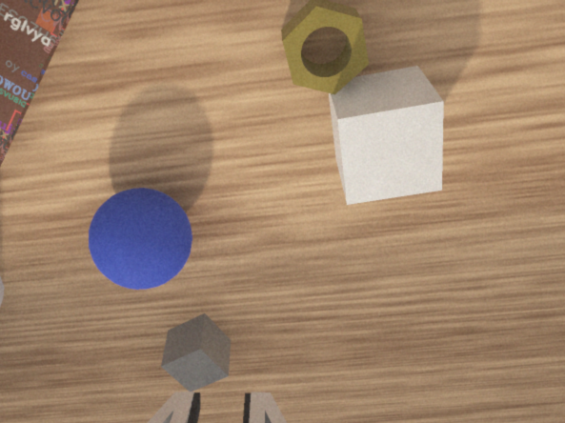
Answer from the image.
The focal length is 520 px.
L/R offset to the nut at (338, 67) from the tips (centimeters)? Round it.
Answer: 3 right
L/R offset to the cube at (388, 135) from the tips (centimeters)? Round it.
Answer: 5 right
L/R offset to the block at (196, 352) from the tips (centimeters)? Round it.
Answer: 2 left
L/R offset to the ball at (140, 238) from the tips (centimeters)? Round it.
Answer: 3 left
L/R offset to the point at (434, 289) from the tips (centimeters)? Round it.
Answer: 9 right
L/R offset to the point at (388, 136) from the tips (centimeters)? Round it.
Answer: 5 right
